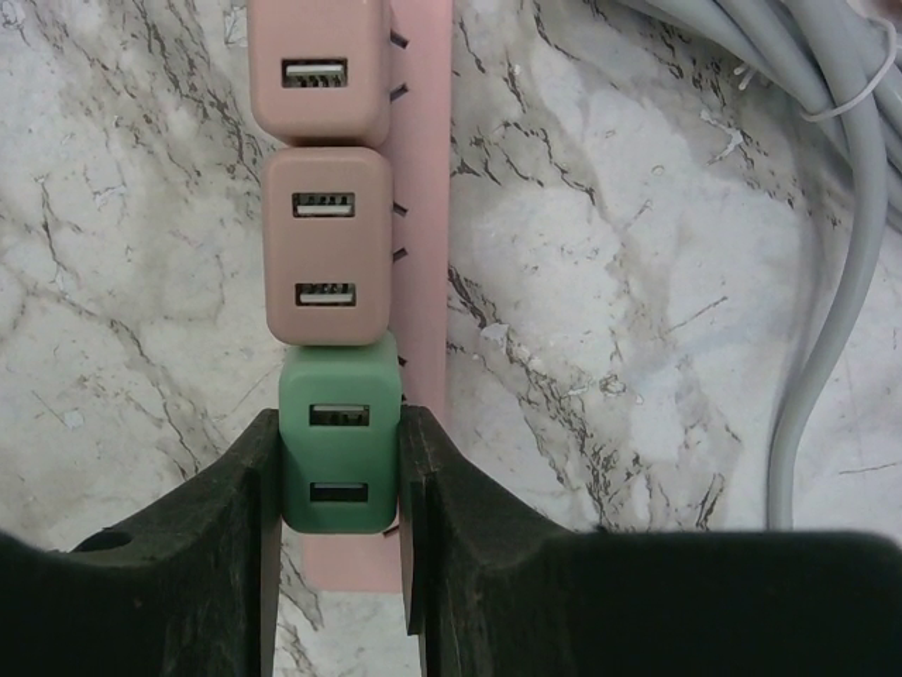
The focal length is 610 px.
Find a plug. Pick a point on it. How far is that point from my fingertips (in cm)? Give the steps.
Where the fingertips would meet: pixel (345, 418), depth ~ 14.9 cm
Plug: pixel (326, 184), depth ~ 11.8 cm
Ahead = object depth - fingertip depth = 11.8 - 14.9 = -3.1 cm
Right of the fingertips ~ -0.2 cm
Down from the fingertips ~ -4.9 cm
Distance = sqrt(ahead**2 + right**2 + down**2) = sqrt((-3.1)**2 + (-0.2)**2 + (-4.9)**2) = 5.8 cm
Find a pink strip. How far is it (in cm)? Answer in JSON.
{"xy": [350, 563], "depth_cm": 19.0}
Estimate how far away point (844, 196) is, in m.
0.18
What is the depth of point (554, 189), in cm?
18.8
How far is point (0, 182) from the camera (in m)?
0.19
